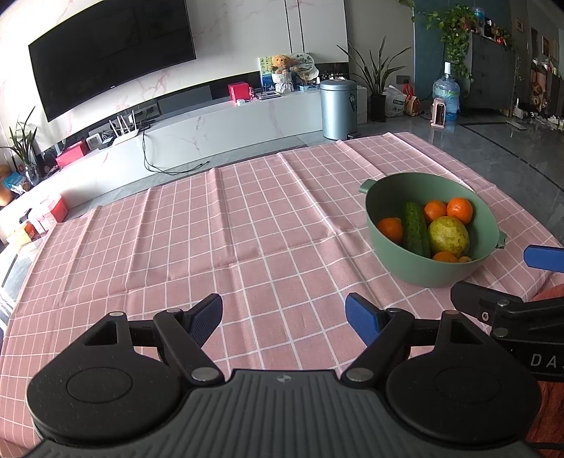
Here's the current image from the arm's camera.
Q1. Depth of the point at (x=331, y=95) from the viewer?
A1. The point at (x=331, y=95) has a depth from the camera of 1.51 metres.

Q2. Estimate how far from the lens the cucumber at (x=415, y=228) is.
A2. Relative to the camera, the cucumber at (x=415, y=228) sits at a depth of 0.33 metres.

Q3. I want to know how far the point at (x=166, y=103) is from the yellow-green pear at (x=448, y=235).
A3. Measured in 3D, the distance from the point at (x=166, y=103) to the yellow-green pear at (x=448, y=235) is 1.98 metres.

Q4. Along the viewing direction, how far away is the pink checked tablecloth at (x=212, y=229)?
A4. The range from the camera to the pink checked tablecloth at (x=212, y=229) is 0.46 metres.

